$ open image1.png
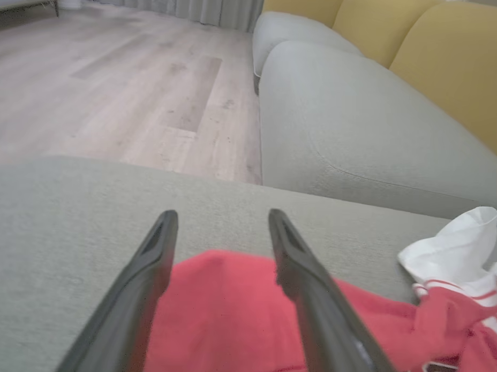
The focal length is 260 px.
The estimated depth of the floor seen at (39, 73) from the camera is 1219 mm.
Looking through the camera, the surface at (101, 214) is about 236 mm away.
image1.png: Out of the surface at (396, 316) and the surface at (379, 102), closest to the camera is the surface at (396, 316).
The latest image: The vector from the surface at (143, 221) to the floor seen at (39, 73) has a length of 1494 mm.
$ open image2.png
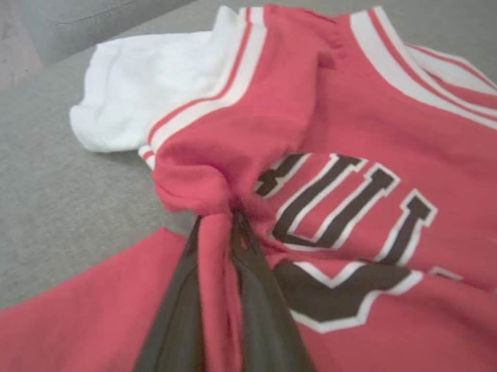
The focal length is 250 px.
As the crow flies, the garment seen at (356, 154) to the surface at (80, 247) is 128 mm.
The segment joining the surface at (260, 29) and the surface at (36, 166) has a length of 146 mm.
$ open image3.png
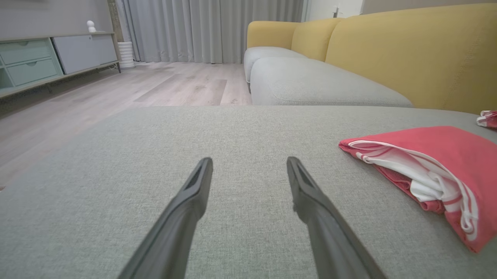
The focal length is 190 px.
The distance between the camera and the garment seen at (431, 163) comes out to 191 mm.
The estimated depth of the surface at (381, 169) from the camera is 235 mm.
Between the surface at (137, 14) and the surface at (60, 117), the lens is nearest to the surface at (60, 117).
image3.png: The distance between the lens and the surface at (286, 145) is 286 mm.
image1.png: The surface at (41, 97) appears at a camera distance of 1053 mm.
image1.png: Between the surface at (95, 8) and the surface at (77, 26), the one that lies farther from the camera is the surface at (95, 8).
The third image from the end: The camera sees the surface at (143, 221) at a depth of 240 mm.
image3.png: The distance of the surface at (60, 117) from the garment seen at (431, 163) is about 1838 mm.
